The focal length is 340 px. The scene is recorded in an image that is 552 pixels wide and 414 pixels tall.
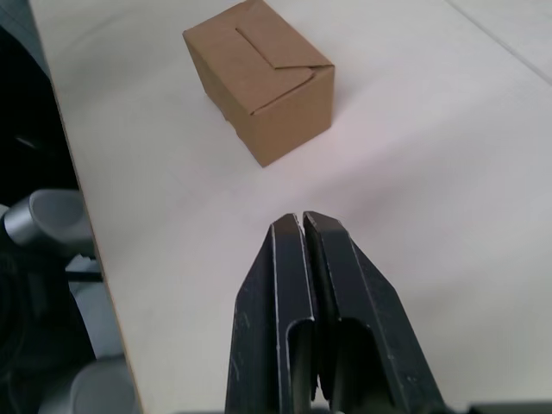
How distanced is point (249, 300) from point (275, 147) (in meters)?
0.184

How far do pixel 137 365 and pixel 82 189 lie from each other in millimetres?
157

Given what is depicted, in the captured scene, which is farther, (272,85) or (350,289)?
(272,85)

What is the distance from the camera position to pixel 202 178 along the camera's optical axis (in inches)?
10.08

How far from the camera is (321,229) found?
7.7 centimetres

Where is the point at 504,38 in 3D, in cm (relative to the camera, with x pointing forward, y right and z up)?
(27.5, 19.0, 13.7)

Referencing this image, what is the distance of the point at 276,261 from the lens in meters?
0.069

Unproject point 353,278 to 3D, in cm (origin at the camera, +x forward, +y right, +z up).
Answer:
(6.5, 1.5, -1.4)

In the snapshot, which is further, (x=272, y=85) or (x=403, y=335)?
(x=272, y=85)

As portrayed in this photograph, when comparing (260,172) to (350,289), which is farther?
(260,172)

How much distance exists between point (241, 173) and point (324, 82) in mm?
88

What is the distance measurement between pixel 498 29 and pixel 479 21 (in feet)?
0.054

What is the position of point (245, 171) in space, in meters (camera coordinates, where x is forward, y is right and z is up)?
(0.253, -0.023, 0.025)

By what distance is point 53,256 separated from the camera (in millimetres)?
409

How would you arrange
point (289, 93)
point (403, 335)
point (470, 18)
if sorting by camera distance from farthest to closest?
point (470, 18), point (289, 93), point (403, 335)

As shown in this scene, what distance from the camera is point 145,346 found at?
0.686 ft

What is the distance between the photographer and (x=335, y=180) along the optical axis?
0.783ft

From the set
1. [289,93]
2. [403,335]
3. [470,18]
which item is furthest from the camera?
[470,18]

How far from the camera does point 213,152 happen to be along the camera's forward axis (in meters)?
0.265

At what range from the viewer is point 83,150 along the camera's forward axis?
29.6cm

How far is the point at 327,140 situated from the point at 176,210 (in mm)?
124

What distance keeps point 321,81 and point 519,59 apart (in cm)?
17.6

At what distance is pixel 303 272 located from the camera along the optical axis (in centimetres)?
6.7
